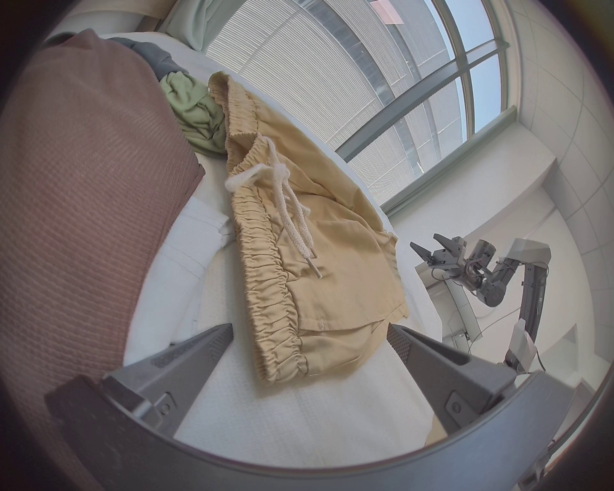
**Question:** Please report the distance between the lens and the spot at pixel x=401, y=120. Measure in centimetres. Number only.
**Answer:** 113.8

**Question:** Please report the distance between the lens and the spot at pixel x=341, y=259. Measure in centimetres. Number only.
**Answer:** 20.2

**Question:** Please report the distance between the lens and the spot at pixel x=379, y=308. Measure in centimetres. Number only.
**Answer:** 20.3

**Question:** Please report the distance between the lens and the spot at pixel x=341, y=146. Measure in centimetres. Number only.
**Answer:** 131.3

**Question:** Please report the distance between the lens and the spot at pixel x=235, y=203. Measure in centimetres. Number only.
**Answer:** 10.9

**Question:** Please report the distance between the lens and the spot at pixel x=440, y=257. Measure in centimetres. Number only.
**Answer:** 33.9

